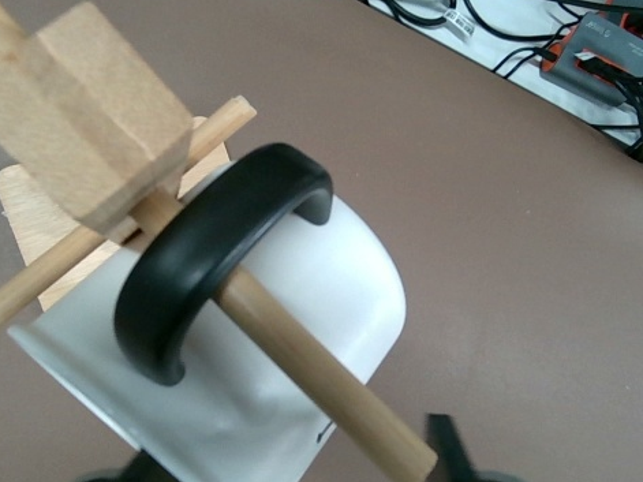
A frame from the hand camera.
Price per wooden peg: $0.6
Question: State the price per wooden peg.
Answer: $0.6

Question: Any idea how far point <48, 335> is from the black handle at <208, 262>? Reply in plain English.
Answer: Roughly 5.7 centimetres.

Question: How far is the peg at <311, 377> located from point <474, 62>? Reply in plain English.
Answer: Around 47.7 centimetres.

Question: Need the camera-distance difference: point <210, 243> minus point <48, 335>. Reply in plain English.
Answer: Roughly -2.8 centimetres.

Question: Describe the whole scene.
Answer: A white object with a curved black handle hangs on a wooden rod that is part of a wooden stand with a chunky block. It is above a plain brown surface. In the top right corner, black cables and a grey and orange device sit on a white surface.

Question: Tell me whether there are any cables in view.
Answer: Yes, there are.

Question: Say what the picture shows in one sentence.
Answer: The picture shows a white object hanging by its black handle from a wooden peg, seen from above a brown surface.

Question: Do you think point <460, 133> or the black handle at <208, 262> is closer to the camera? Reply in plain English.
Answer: Should be the black handle at <208, 262>.

